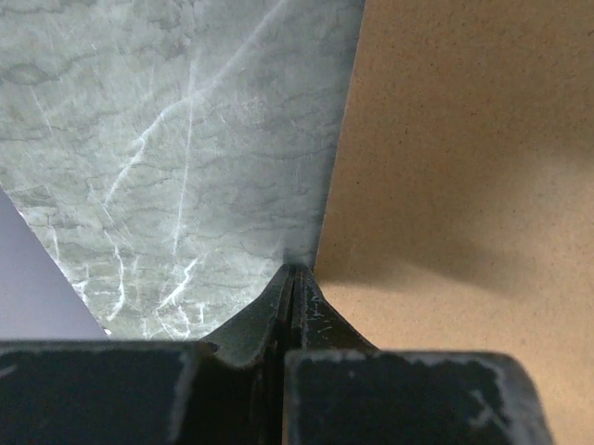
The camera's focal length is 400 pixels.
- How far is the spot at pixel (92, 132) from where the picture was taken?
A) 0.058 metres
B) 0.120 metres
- B) 0.120 metres
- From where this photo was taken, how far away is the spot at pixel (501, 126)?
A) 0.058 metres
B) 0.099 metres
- B) 0.099 metres
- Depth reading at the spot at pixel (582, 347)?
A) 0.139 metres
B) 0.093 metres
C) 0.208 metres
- A) 0.139 metres
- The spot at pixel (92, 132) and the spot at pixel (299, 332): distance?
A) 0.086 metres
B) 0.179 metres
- A) 0.086 metres
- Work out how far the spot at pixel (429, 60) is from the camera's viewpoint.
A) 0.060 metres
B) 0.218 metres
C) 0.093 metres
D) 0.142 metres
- C) 0.093 metres
